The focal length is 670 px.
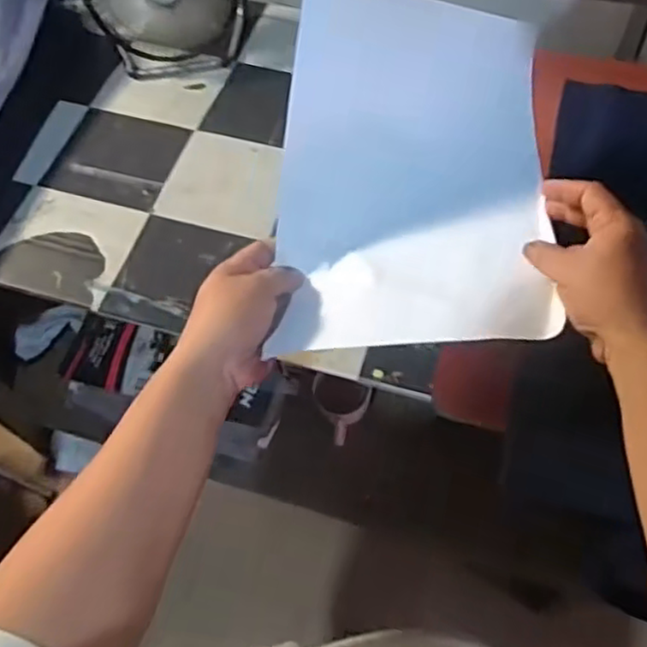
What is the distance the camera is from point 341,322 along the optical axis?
465 mm

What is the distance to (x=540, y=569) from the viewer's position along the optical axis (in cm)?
74.9

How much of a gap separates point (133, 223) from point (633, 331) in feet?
1.82

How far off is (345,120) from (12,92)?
0.49 metres

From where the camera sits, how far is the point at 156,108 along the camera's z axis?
0.83m

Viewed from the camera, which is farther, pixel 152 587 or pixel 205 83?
pixel 205 83

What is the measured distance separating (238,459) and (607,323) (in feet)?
2.52

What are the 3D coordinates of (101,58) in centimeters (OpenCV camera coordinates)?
(-29.0, -35.9, 89.0)

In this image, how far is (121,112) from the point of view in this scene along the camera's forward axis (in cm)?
83.7

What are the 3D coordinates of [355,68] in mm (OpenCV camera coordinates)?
(25, -189, 472)

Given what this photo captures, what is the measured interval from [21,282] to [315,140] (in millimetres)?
410

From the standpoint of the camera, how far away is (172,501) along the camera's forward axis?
0.42 m

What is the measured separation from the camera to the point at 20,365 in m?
1.21

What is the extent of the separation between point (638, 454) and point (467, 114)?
0.874ft

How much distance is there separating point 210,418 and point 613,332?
25.3 centimetres

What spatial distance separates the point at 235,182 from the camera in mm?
770

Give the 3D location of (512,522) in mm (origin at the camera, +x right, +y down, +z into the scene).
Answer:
(221, 220, 782)

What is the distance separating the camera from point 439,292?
46.4 centimetres

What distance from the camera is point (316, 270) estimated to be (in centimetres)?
50.8
